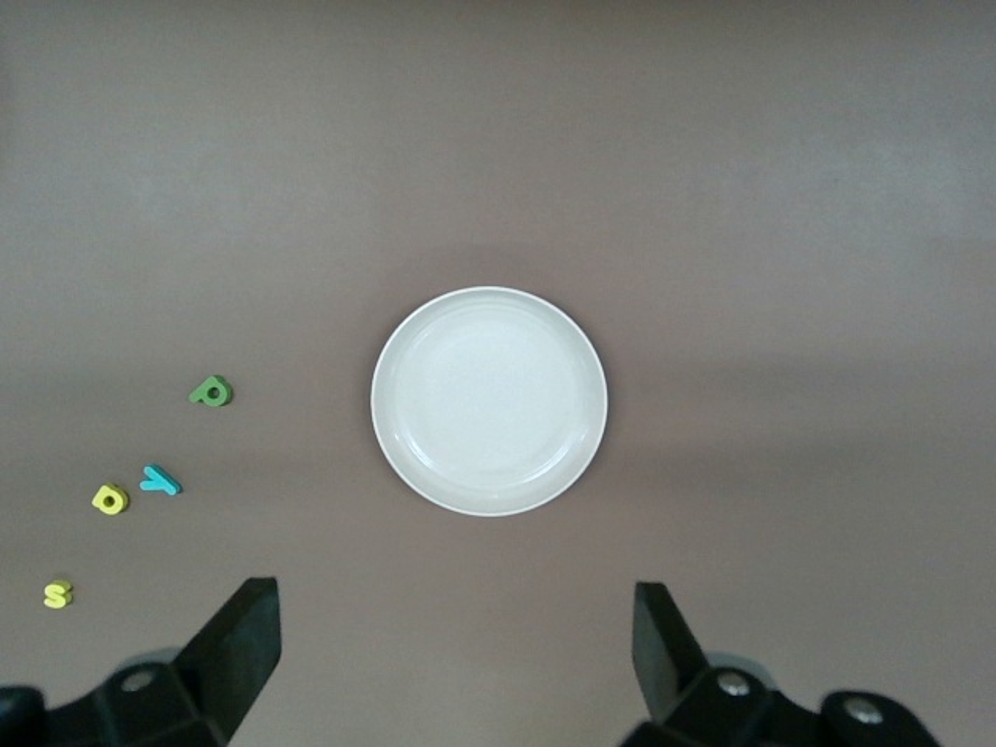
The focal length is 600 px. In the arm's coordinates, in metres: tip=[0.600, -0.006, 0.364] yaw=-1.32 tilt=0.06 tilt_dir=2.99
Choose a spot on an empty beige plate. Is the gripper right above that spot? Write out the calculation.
Empty beige plate: pixel (489, 399)
Spot straight below the gripper: (494, 375)
Gap right in the image ~ -0.004 m
Gap up in the image ~ -0.021 m
Image right, in the arm's axes = (cos(yaw), sin(yaw)) = (cos(-1.32), sin(-1.32)) = (0.248, -0.969)
Image up, in the arm's axes = (-sin(yaw), cos(yaw)) = (0.969, 0.248)
Move = gap right * image right + gap up * image up = -0.004 * (0.248, -0.969) + (-0.021) * (0.969, 0.248) = (-0.021, -0.001) m
Goal = tip + move = (0.600, -0.006) + (-0.021, -0.001) = (0.579, -0.007) m
Length of the move = sqrt((-0.021)**2 + (-0.001)**2) = 0.021 m
Lined up (within 0.02 m)? 0.021 >= 0.02, so no
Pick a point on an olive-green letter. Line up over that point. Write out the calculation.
Olive-green letter: pixel (212, 391)
Spot straight below the gripper: (494, 375)
Gap right in the image ~ -0.250 m
Gap up in the image ~ -0.012 m
Image right, in the arm's axes = (cos(yaw), sin(yaw)) = (cos(-1.32), sin(-1.32)) = (0.248, -0.969)
Image up, in the arm's axes = (-sin(yaw), cos(yaw)) = (0.969, 0.248)
Move = gap right * image right + gap up * image up = -0.250 * (0.248, -0.969) + (-0.012) * (0.969, 0.248) = (-0.074, 0.239) m
Goal = tip + move = (0.600, -0.006) + (-0.074, 0.239) = (0.526, 0.233) m
Length of the move = sqrt((-0.074)**2 + 0.239**2) = 0.250 m
Lined up to begin with (within 0.02 m)? 0.250 >= 0.02, so no
